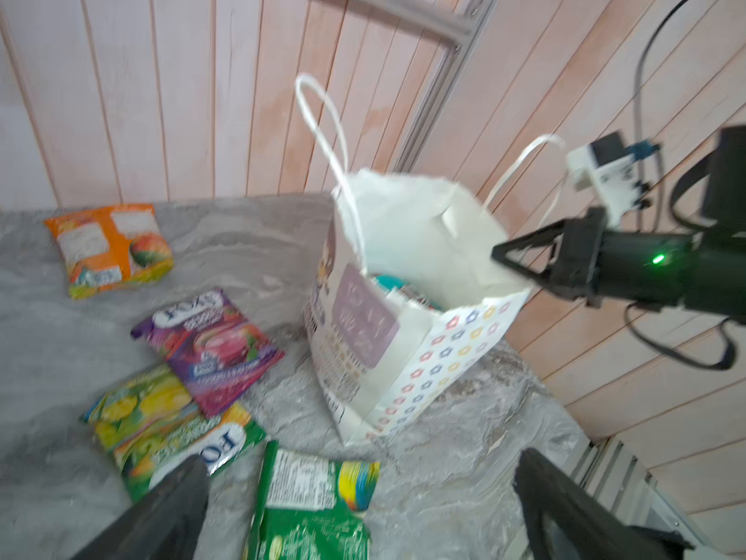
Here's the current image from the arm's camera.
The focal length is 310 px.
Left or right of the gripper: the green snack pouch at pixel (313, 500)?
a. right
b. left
b
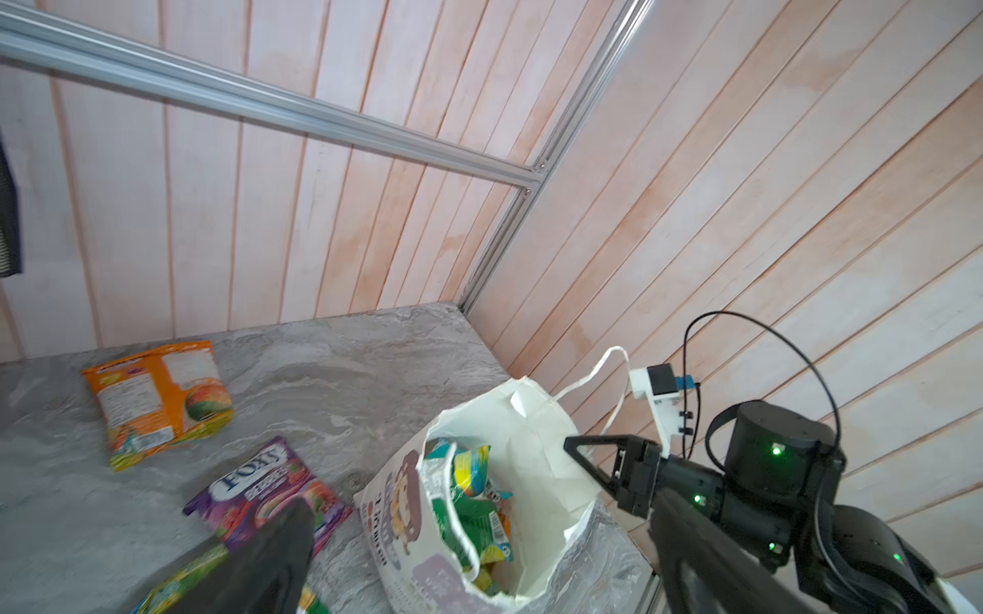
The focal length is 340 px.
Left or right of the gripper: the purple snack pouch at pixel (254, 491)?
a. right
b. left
b
